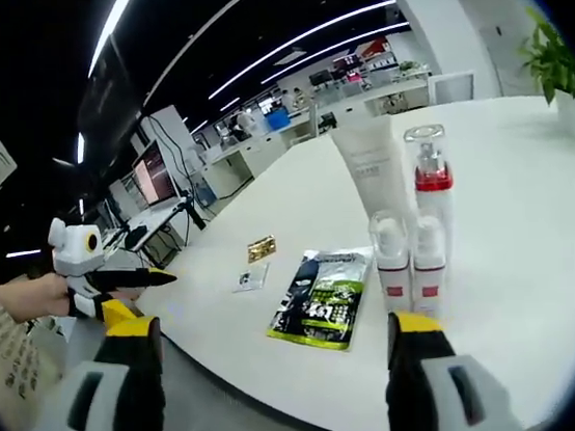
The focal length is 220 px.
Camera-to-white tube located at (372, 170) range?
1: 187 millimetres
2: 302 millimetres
1
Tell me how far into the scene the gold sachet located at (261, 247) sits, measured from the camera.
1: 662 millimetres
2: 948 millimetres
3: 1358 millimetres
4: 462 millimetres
4
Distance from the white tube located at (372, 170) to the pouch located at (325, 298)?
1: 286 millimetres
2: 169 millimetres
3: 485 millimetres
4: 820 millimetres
2
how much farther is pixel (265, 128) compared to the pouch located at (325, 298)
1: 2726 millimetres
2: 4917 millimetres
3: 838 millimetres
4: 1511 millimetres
1
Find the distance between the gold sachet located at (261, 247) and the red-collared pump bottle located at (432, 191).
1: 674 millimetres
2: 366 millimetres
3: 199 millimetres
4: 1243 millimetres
2
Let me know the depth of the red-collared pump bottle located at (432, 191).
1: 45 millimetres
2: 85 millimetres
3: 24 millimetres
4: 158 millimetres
4
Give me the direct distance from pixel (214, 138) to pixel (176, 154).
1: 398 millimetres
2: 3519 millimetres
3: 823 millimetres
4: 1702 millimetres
4
